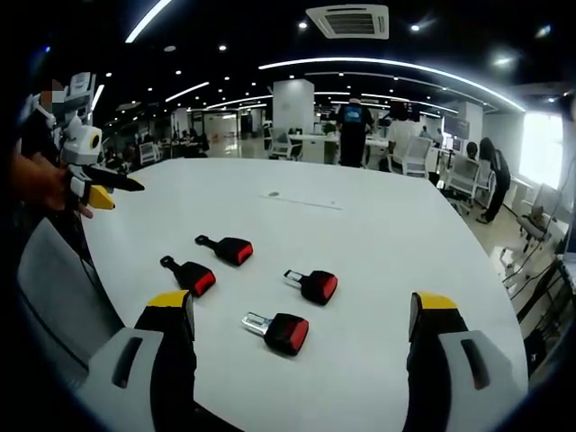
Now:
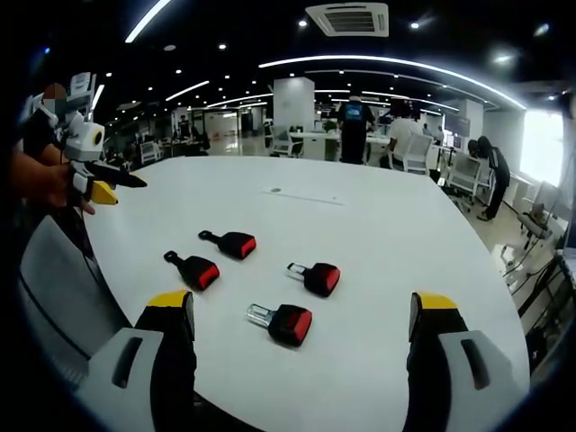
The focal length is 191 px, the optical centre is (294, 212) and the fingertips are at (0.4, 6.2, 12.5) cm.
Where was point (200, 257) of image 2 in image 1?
[196, 263]
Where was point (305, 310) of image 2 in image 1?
[302, 319]
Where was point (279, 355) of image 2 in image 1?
[275, 364]
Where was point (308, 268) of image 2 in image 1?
[305, 276]
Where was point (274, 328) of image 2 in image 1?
[270, 337]
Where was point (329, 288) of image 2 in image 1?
[327, 296]
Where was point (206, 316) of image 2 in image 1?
[203, 322]
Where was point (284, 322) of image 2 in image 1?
[280, 331]
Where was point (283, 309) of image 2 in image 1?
[279, 317]
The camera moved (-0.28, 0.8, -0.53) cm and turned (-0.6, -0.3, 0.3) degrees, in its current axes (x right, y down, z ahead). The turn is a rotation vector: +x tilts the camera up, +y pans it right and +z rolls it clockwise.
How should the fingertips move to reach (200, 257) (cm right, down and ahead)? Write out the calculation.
In image 1: (196, 263)
Lens distortion: too large to triangulate
Depth ≈ 31.6 cm
Right of the camera ≈ -17.5 cm
Down from the camera ≈ 8.5 cm
From the fingertips = (right, down, depth) - fingertips = (-17.5, 8.5, 31.6) - (0.4, 6.2, 12.5) = (-17.9, 2.3, 19.1) cm
Between the fingers? no
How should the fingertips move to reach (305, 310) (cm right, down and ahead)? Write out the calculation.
In image 1: (302, 319)
Lens distortion: too large to triangulate
Depth ≈ 23.1 cm
Right of the camera ≈ 1.5 cm
Down from the camera ≈ 13.1 cm
From the fingertips = (right, down, depth) - fingertips = (1.5, 13.1, 23.1) - (0.4, 6.2, 12.5) = (1.1, 6.9, 10.6) cm
Between the fingers? no
